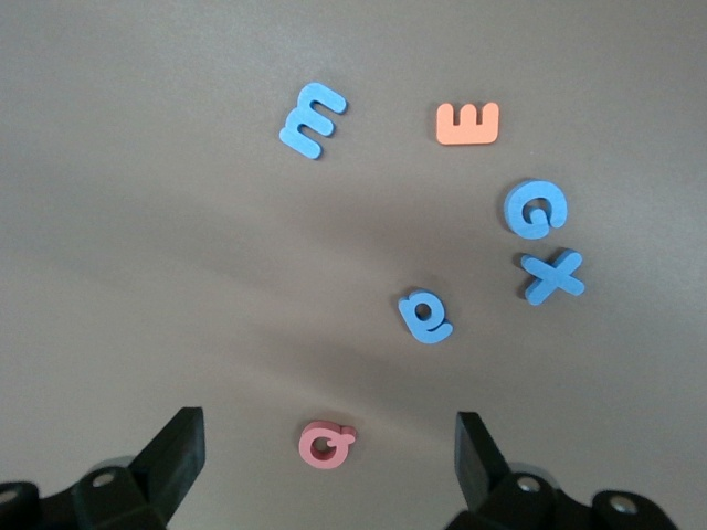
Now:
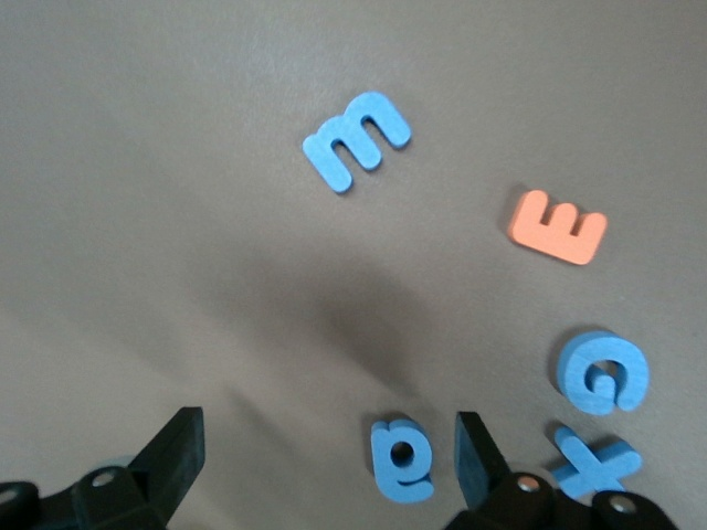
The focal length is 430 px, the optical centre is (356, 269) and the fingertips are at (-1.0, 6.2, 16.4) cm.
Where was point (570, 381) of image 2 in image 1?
[515, 222]
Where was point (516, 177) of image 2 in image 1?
[428, 99]
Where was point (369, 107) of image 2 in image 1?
[312, 94]
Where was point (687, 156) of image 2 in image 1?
[538, 36]
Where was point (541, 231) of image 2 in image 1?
[457, 130]
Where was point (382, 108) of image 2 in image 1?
[320, 91]
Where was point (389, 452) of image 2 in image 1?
[414, 313]
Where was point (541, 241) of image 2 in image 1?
[460, 136]
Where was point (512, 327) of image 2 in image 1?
[464, 201]
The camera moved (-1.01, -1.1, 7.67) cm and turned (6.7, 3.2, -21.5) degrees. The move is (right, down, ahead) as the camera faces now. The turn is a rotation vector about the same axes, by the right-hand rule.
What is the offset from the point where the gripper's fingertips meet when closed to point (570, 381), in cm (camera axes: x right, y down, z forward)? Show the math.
Match in image 1: (515, 222)
Lens distortion: small
Without the rotation = (515, 222) rotated by (-6.7, -3.2, 21.5) degrees = (486, 328)
Shift in x = 486 - 570 = -84 px
Pixels from centre = 486 - 356 = 130 px
Depth = (focal length * move right - pixels from centre * move ahead) / shift = (430 * (-1.01) - 130 * 7.67) / (-84) = (-434.3 - 997.1) / (-84) = -1431.4 / (-84) = 17.0 cm
Right of the camera = (x - centre x) * depth / focal length = (570 - 356) * 17.0 / 430 = 8.5 cm
Down from the camera = (y - centre y) * depth / focal length = (381 - 269) * 17.0 / 430 = 4.4 cm
From the fingertips = (right, down, depth) - fingertips = (8.5, 4.4, 17.0) - (-1.0, 6.2, 16.4) = (9.5, -1.8, 0.6) cm
Between the fingers? no
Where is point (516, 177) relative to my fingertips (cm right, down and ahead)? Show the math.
Match in image 1: (428, 99)
Lens distortion: small
Without the rotation = (428, 99) rotated by (-6.7, -3.2, 21.5) degrees = (448, 187)
Shift in x = 448 - 516 = -68 px
Pixels from centre = 448 - 356 = 92 px
Depth = (focal length * move right - pixels from centre * move ahead) / shift = (430 * (-1.01) - 92 * 7.67) / (-68) = (-434.3 - 705.64) / (-68) = -1139.94 / (-68) = 16.8 cm
Right of the camera = (x - centre x) * depth / focal length = (516 - 356) * 16.8 / 430 = 6.3 cm
Down from the camera = (y - centre y) * depth / focal length = (177 - 269) * 16.8 / 430 = -3.6 cm
From the fingertips = (right, down, depth) - fingertips = (6.3, -3.6, 16.8) - (-1.0, 6.2, 16.4) = (7.3, -9.8, 0.4) cm
Between the fingers? no
